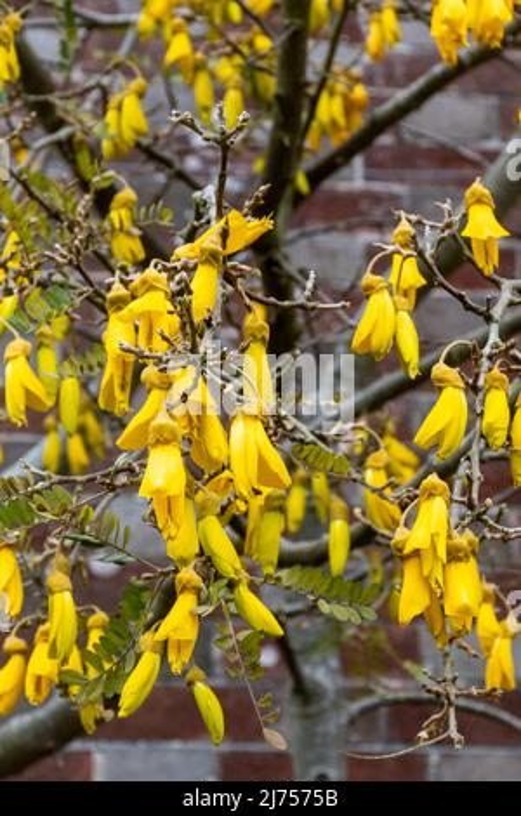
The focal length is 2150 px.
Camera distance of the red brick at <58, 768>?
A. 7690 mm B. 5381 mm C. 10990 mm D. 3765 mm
D
